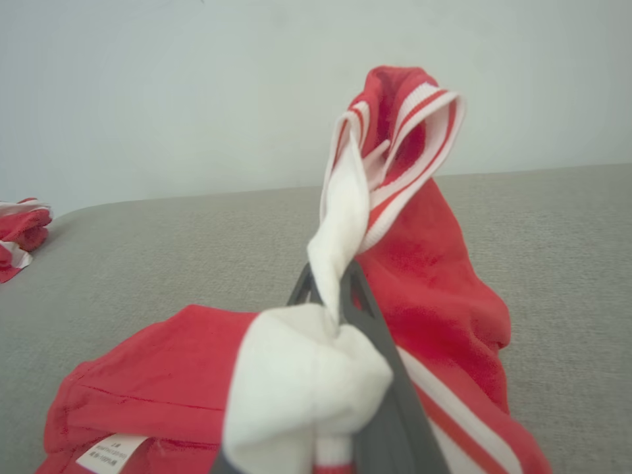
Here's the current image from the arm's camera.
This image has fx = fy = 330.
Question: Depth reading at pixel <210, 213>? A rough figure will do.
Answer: About 44 centimeters.

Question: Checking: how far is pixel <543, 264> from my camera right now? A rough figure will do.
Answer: About 23 centimeters.

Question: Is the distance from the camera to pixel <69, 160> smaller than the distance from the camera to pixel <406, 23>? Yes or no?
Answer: No.

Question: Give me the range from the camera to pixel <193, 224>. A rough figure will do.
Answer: About 42 centimeters.

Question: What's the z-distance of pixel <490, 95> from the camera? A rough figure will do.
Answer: About 45 centimeters.

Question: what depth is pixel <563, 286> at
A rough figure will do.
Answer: About 21 centimeters.

